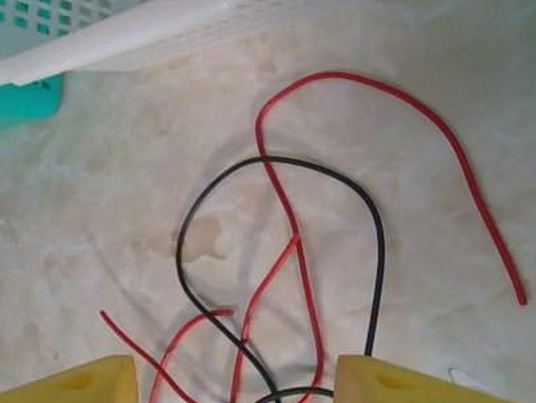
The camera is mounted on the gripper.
[INFO] gripper-frame in-plane TCP move to the white basket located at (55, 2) (centimeters; use signs: + is right and down): -11.6, -2.9
[INFO] gripper advance to level with the white basket (centimeters): 29.2
